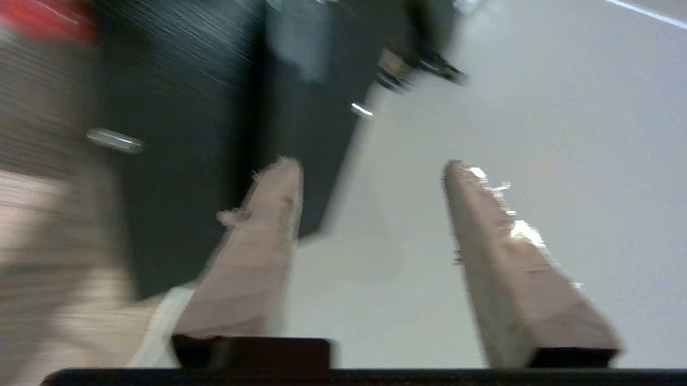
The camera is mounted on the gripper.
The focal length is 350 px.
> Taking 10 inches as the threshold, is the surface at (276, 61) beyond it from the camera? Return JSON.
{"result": false}
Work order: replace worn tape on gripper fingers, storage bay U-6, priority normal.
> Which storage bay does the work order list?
Bay U-6
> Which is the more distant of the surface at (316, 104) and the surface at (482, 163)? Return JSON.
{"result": "surface at (482, 163)"}
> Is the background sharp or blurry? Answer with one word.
Blurry
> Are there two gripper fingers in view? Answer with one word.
Yes
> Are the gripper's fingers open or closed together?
The gripper's fingers are open, with a gap between them.
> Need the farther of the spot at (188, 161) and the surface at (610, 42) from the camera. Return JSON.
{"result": "surface at (610, 42)"}
